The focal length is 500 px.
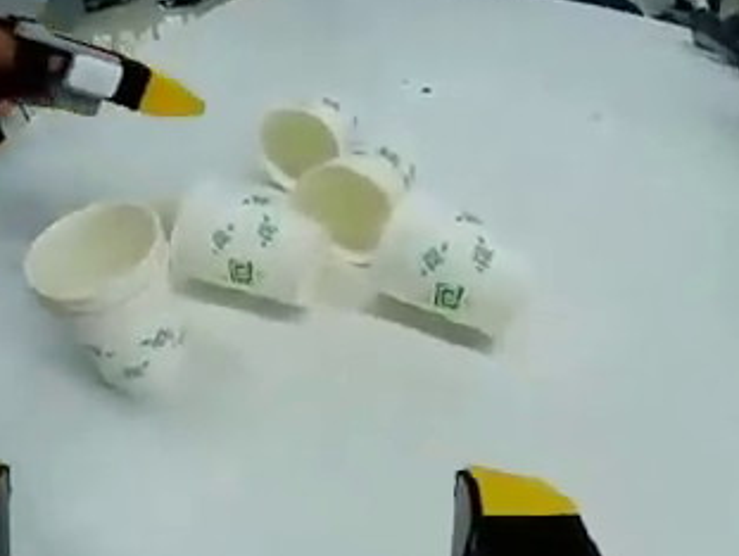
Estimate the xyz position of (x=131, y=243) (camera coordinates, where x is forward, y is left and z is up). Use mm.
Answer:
(241, 124, 17)

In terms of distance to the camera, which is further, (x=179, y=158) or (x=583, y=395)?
(x=179, y=158)

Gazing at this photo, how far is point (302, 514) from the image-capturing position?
0.215 meters

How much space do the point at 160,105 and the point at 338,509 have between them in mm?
258

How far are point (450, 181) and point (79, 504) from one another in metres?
0.347

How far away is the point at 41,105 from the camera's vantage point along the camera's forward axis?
0.820 ft

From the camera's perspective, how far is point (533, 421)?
0.250 meters

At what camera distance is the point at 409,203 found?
275 millimetres

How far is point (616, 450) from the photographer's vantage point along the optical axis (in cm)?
23.4

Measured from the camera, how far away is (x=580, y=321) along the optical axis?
0.296 meters

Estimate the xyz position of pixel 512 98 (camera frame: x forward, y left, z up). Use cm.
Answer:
(51.8, -16.8, 19.0)

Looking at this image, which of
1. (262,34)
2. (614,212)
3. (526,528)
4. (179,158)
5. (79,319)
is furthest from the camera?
(262,34)

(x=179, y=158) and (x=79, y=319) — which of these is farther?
(x=179, y=158)

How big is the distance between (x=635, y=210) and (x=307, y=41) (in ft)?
1.721

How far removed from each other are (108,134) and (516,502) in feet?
1.809

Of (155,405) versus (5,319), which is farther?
(5,319)

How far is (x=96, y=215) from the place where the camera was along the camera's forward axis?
0.236m

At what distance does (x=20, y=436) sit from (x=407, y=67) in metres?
0.562

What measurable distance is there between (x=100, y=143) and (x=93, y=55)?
27.0cm

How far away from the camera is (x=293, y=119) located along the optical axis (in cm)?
36.7

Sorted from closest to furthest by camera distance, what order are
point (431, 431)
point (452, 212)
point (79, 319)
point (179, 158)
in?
point (79, 319) < point (431, 431) < point (452, 212) < point (179, 158)

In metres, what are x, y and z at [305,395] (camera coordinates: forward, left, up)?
(0.263, 0.032, -0.063)

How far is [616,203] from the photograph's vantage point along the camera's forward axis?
1.249 ft
